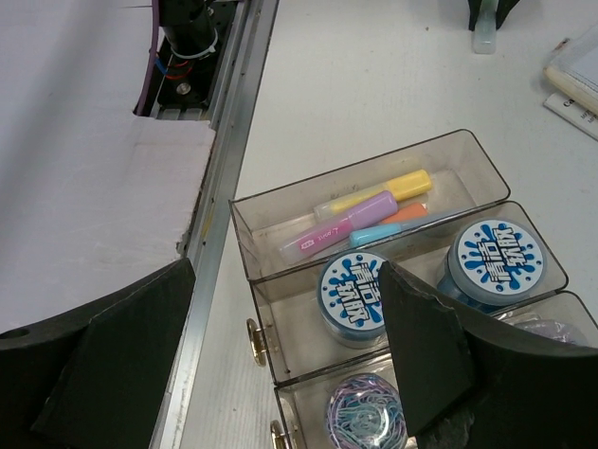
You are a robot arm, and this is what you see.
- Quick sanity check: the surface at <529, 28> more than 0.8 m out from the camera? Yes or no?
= No.
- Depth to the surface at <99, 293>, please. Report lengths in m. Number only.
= 0.377
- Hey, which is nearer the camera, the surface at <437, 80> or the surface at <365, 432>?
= surface at <365, 432>
